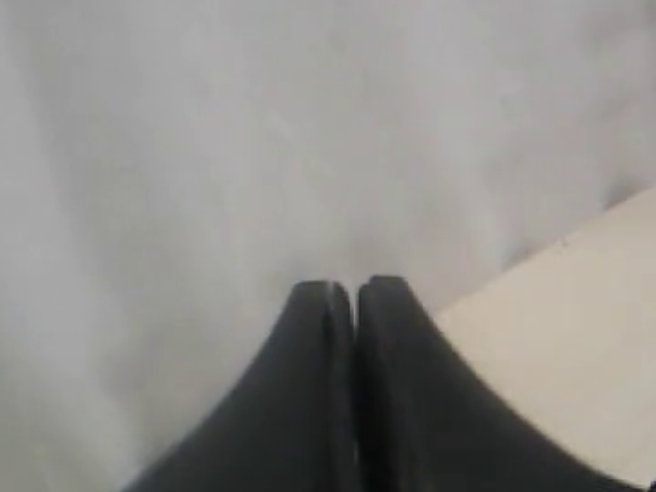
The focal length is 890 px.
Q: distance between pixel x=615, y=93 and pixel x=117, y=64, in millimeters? In the real scene, pixel x=615, y=93 and pixel x=117, y=64 are separated by 593 mm, point to point.
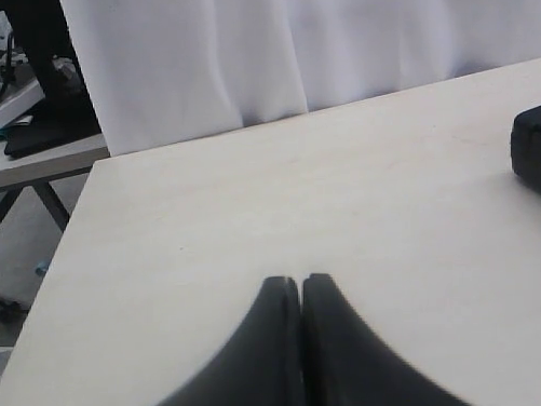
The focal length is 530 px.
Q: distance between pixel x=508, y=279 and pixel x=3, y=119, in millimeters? In the real scene, pixel x=508, y=279 and pixel x=3, y=119 are separated by 734 mm, point to point.
